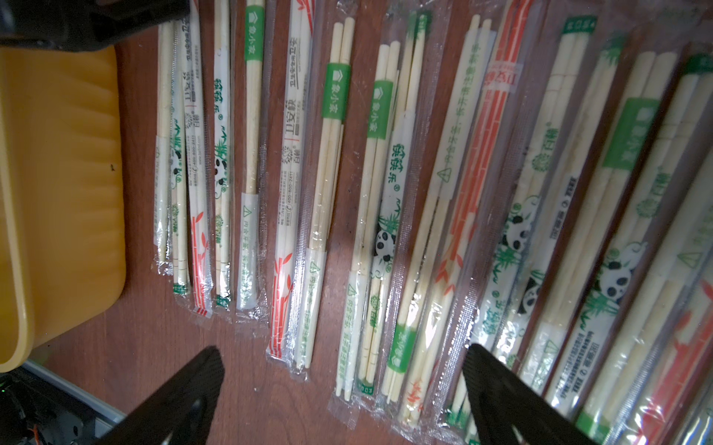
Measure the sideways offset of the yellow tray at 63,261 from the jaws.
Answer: 17.3 cm left.
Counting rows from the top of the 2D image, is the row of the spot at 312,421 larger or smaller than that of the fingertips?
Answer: Larger.
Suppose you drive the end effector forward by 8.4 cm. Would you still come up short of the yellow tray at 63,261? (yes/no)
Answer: No.
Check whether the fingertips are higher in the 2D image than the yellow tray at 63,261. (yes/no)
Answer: No.
